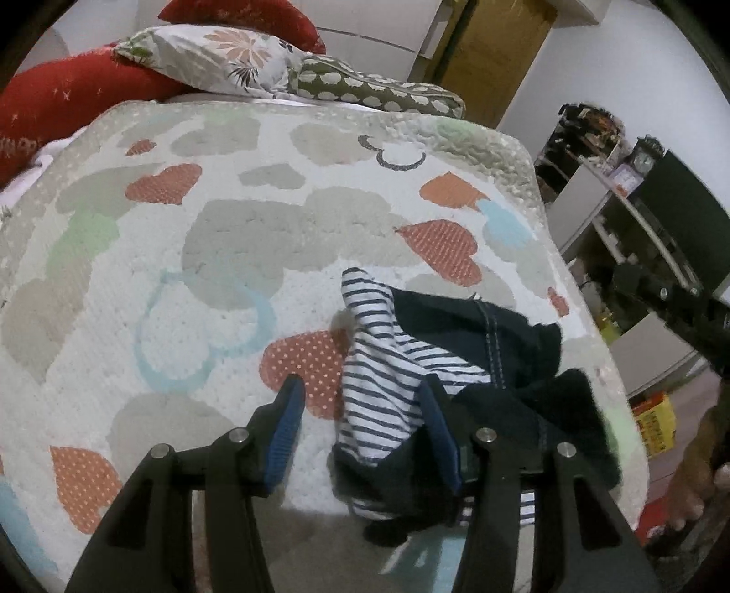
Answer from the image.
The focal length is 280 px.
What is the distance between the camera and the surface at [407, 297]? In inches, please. around 6.6 inches
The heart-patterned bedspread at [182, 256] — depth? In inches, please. around 7.0 inches
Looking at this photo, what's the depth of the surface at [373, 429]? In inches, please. around 4.9 inches
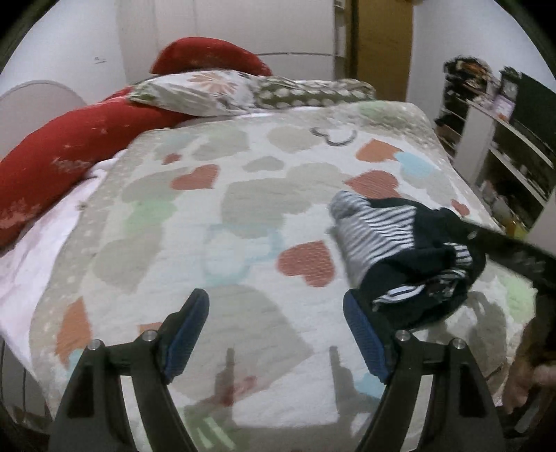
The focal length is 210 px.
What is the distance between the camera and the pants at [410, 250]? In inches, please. around 6.0 inches
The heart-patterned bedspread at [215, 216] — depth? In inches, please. around 10.9 inches
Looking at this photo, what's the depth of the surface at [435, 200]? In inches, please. around 11.0 inches
